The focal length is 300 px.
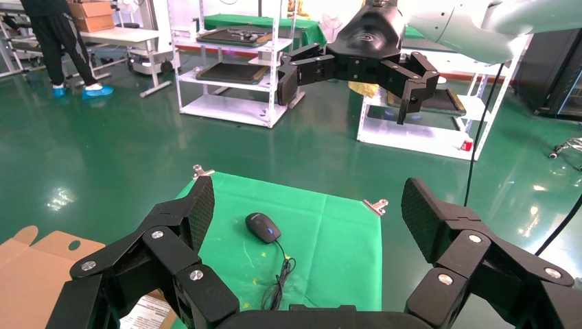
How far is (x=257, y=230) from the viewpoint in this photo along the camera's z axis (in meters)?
0.72

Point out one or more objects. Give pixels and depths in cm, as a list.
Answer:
- glossy black oval mouse [263,227]: 71.6 cm

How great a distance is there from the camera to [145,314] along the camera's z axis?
0.57m

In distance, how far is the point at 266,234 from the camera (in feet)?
2.33

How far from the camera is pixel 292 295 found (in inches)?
23.85
